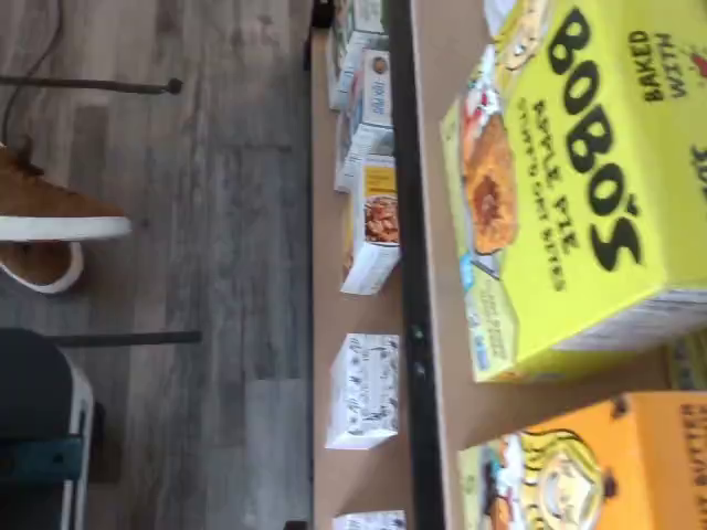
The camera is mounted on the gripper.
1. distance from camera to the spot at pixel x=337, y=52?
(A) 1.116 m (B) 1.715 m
(A)
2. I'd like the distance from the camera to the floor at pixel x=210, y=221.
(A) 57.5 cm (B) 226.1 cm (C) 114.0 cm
(C)
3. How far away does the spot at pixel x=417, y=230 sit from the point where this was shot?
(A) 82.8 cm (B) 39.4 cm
(B)
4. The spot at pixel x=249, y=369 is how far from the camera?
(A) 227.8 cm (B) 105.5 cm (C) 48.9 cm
(B)
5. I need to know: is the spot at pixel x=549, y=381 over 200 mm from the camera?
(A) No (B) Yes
(B)
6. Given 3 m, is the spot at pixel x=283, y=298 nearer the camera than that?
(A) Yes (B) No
(A)
